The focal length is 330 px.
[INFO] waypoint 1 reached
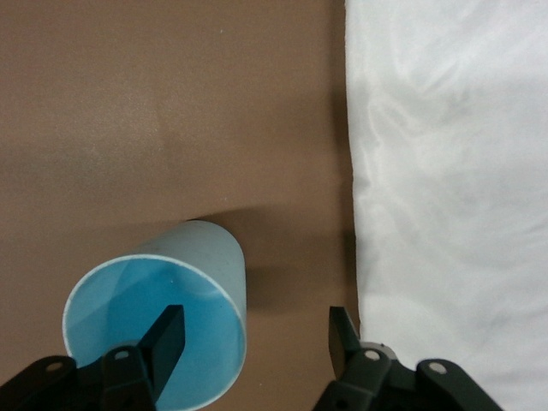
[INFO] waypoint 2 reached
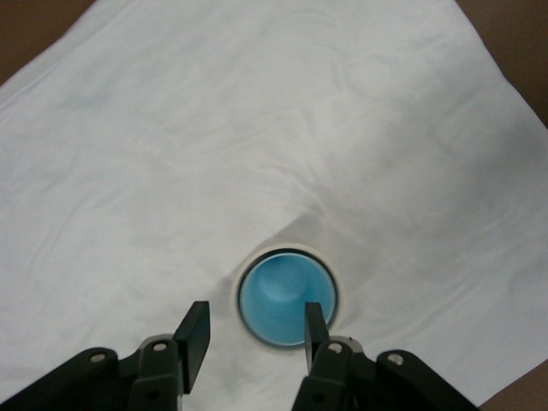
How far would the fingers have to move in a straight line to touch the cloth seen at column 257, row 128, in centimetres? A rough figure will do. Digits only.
23
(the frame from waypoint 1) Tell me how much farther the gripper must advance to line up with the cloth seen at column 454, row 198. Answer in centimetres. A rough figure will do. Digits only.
4
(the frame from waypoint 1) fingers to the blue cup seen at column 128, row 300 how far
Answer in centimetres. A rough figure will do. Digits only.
7
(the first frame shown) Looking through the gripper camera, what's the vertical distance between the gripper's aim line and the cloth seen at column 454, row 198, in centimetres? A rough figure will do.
up 7
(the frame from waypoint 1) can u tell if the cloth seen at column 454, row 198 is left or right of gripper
right
